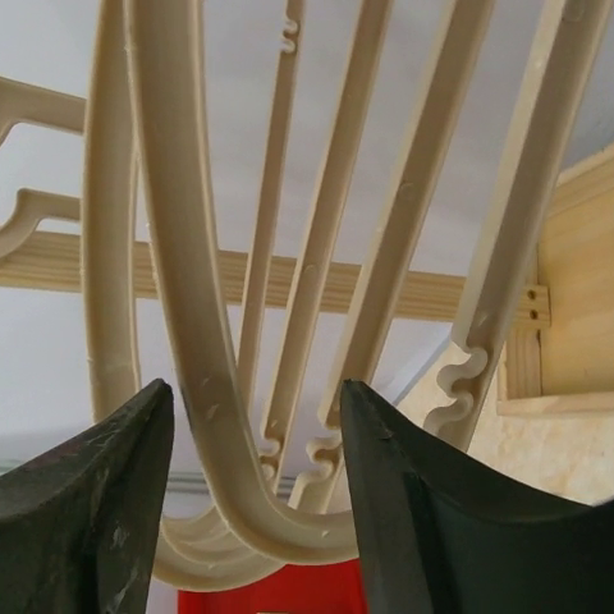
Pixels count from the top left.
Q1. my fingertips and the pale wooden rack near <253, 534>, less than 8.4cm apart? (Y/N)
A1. Y

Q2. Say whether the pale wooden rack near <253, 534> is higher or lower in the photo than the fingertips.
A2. lower

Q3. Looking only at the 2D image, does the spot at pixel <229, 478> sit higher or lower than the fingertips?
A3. lower

